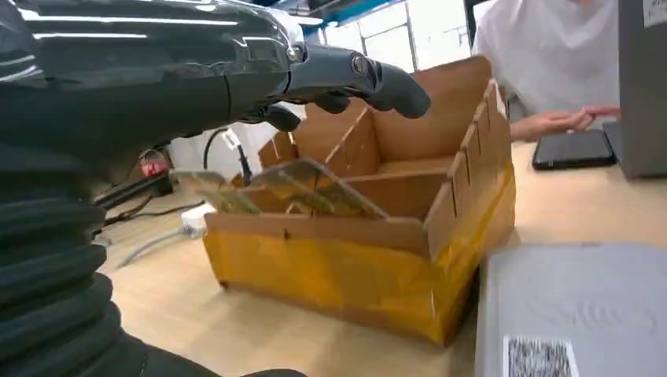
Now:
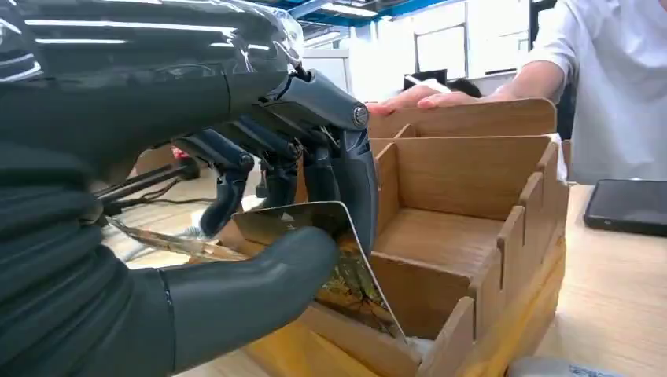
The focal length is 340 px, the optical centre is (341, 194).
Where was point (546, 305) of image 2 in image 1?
[505, 216]
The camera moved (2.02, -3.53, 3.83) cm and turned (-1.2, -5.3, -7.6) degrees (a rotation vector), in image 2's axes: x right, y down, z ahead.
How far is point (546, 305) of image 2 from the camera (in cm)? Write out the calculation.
In image 1: (505, 216)
Lens distortion: small
Without the rotation = (505, 216) rotated by (1.2, 5.3, 7.6) degrees = (541, 234)
Shift in y = 234 − 305 = -71 px
Pixels from centre = 234 − 194 = 40 px
Depth = (focal length × move down − pixels from centre × move ahead) ÷ shift = (340 × (-3.53) − 40 × 3.83) ÷ (-71) = (-1200.2 − 153.2) ÷ (-71) = -1353.4 ÷ (-71) = 19.1 cm
